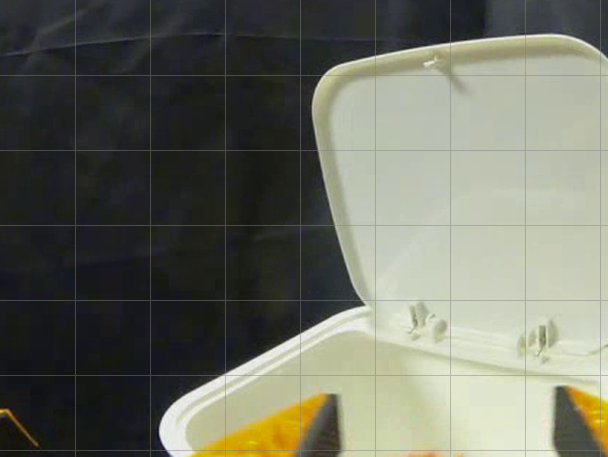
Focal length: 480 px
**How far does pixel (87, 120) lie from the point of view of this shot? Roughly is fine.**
approx. 100 cm

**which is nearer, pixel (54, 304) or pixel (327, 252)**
pixel (54, 304)

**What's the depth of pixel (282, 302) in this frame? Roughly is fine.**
approx. 122 cm

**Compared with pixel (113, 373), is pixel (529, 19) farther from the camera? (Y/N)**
N

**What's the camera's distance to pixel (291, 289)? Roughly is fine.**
approx. 122 cm

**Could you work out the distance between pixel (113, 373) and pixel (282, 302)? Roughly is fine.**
approx. 50 cm

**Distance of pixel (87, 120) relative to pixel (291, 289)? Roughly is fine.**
approx. 70 cm

